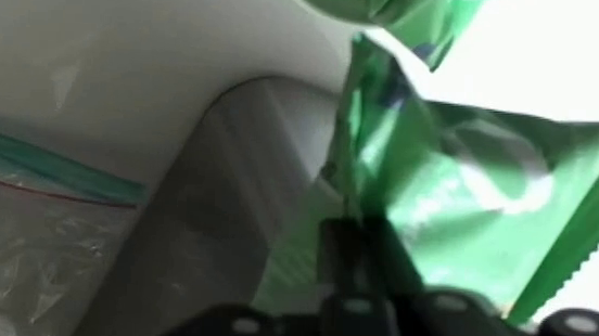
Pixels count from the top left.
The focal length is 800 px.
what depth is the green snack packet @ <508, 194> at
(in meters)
0.166 meters
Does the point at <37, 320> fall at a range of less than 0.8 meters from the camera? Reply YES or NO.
YES
